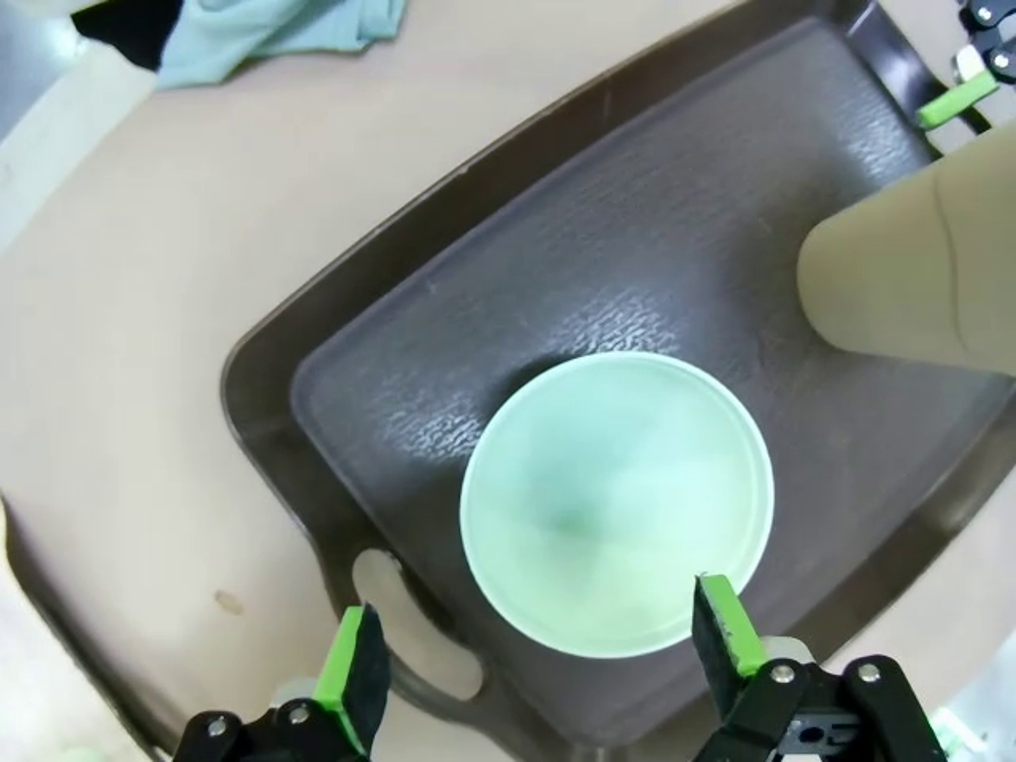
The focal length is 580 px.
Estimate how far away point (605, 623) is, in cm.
21.2
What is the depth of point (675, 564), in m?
0.217
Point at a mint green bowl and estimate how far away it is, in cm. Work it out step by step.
Pixel: (618, 500)
Endpoints: (494, 608), (736, 398)
Apparent size = √((736 - 494)² + (608 - 398)²) = 320 px
Actual size ≈ 11.9 cm
Distance from the camera = focal length × actual size / apparent size = 580 × 11.9 / 320 = 21.6 cm
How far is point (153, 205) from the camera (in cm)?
22.0
